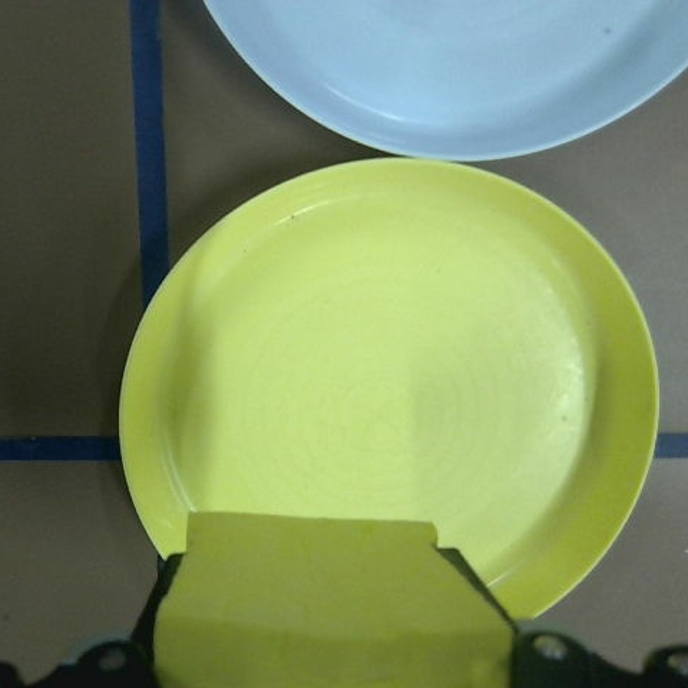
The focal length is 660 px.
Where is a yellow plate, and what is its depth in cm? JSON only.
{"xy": [397, 337], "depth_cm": 25.6}
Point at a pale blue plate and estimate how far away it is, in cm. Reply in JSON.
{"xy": [455, 79], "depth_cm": 23.8}
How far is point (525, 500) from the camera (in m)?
0.273
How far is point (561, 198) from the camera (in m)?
0.250
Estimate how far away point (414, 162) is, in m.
0.232
